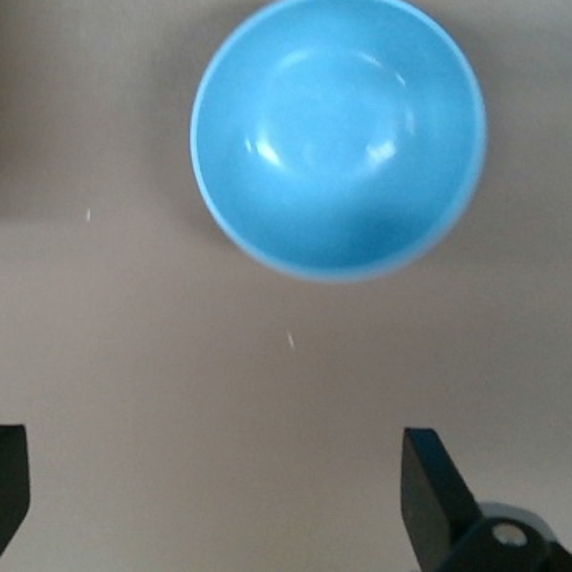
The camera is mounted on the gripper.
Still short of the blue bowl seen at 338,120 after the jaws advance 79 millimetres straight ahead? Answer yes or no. yes
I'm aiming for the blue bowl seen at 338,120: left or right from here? right
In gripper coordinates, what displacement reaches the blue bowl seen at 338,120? right by 53 millimetres; up by 101 millimetres; forward by 169 millimetres
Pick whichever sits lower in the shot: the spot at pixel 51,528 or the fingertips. the spot at pixel 51,528
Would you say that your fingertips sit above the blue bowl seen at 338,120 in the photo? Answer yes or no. no
